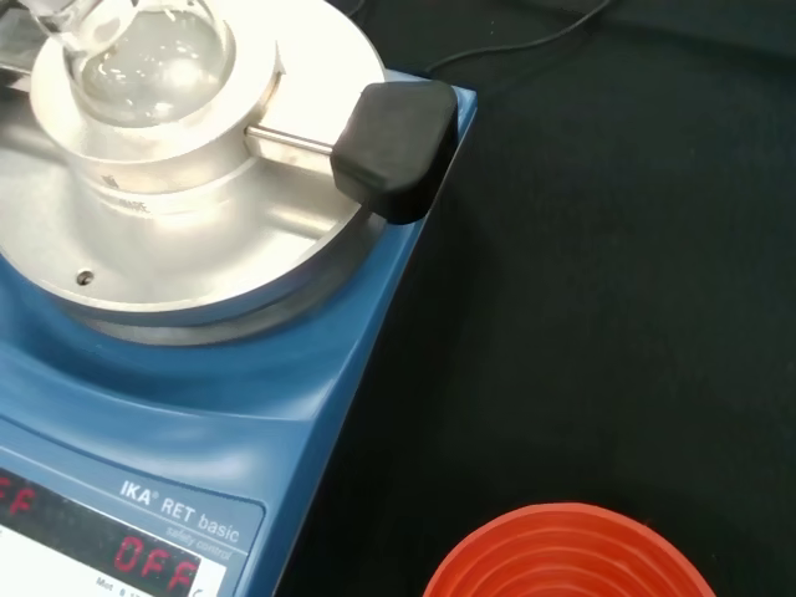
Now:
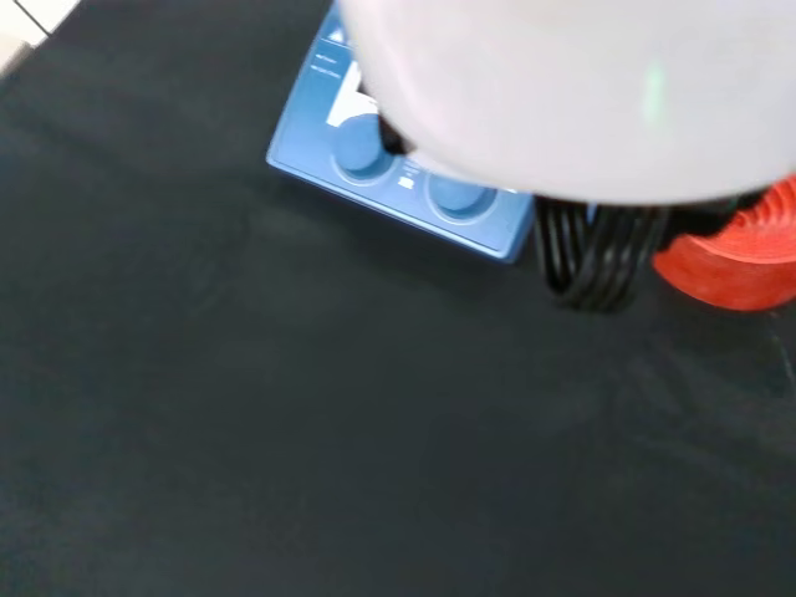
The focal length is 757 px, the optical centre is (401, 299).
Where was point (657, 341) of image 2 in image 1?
out of view
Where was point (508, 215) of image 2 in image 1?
out of view
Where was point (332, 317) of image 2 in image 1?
out of view
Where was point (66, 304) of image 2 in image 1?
out of view
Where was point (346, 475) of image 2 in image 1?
out of view
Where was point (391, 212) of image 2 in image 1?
out of view
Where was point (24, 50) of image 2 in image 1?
out of view
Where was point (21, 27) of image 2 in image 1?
out of view
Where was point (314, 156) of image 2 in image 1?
out of view
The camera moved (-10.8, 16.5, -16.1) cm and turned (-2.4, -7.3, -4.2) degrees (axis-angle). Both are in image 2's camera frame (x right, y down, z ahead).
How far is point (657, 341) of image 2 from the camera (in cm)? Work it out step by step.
Same point in image 1: out of view, so can't triangulate
Estimated depth ≈ 39.3 cm
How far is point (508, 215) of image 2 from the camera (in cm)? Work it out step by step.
Same point in image 1: out of view, so can't triangulate
Estimated depth ≈ 40.9 cm
